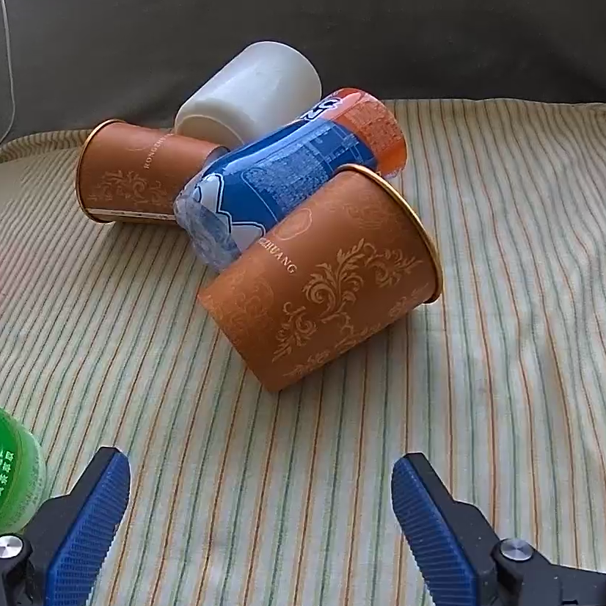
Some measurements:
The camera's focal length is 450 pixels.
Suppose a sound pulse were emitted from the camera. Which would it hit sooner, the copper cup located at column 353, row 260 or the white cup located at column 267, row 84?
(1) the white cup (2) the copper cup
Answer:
(2) the copper cup
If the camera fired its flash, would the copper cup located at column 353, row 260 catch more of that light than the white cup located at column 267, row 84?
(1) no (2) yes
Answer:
(2) yes
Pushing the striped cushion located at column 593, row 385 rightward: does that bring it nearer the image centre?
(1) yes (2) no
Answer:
(2) no
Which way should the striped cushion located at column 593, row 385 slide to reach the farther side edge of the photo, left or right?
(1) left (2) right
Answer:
(1) left
